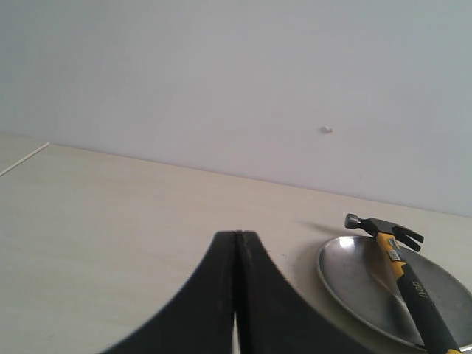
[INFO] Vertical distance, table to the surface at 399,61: 0.261 metres
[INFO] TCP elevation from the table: 0.218 metres
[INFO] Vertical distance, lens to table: 0.291 metres
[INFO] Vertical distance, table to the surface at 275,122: 0.122 metres
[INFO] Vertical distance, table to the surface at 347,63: 0.244 metres
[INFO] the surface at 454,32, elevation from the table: 0.318 metres
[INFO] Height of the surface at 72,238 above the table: 0.000 metres
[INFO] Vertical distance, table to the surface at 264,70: 0.209 metres
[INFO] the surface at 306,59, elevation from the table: 0.239 metres
